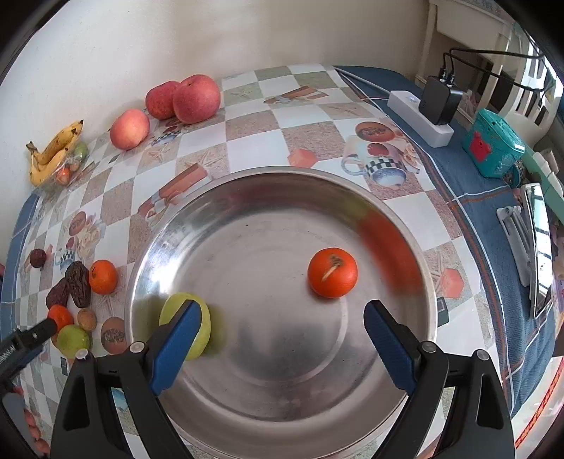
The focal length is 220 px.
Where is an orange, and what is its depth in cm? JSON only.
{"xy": [331, 270], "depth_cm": 13.9}
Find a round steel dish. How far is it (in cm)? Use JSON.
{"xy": [290, 376], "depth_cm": 13.8}
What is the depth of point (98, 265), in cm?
15.9
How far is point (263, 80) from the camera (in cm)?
31.3
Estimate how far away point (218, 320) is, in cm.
16.0
